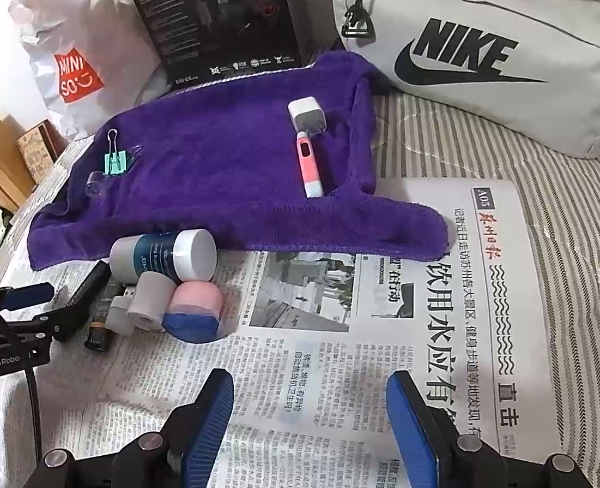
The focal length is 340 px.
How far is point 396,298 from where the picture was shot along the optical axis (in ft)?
0.611

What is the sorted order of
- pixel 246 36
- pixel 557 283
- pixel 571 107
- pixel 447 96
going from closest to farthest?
pixel 557 283 < pixel 571 107 < pixel 447 96 < pixel 246 36

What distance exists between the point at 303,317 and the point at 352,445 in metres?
0.080

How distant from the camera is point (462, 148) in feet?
0.849

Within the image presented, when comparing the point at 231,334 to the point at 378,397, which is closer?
the point at 378,397

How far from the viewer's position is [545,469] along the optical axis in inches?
2.09

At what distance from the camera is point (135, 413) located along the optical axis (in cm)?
16.6

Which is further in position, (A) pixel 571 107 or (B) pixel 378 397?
(A) pixel 571 107

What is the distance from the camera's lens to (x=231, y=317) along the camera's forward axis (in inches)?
8.02

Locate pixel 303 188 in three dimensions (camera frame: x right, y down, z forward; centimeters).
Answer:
(0.2, -4.2, 25.4)

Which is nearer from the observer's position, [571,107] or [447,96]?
[571,107]

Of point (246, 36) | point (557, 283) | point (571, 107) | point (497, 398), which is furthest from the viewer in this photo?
point (246, 36)

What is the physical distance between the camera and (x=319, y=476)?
0.430 feet

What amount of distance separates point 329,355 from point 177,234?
12.3 cm

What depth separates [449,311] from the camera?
0.172 meters

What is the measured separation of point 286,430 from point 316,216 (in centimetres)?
12.0

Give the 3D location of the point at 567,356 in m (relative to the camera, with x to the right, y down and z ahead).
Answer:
(0.154, 0.058, 0.139)

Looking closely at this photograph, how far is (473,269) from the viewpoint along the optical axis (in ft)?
0.598

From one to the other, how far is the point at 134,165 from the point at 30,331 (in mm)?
227

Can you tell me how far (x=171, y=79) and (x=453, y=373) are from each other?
532 millimetres

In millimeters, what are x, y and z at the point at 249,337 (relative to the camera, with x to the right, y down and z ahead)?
(-30, 55, 192)

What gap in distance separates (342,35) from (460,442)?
13.85 inches

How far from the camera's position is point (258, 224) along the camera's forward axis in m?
0.211
